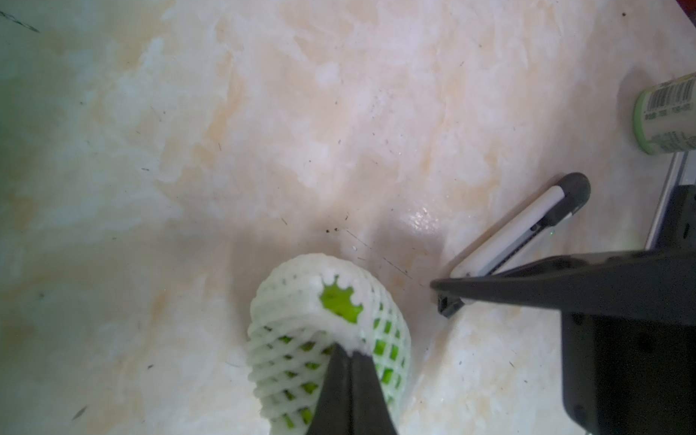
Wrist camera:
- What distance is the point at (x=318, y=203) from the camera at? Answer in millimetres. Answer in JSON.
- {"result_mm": 158}
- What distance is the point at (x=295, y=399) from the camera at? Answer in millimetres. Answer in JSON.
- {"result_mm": 98}
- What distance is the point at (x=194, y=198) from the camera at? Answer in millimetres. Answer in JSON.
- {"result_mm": 139}
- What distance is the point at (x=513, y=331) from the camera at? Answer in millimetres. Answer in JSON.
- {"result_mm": 205}
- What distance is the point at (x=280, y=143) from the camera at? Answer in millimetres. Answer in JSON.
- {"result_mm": 151}
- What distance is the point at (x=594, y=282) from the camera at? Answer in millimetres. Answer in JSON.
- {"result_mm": 84}
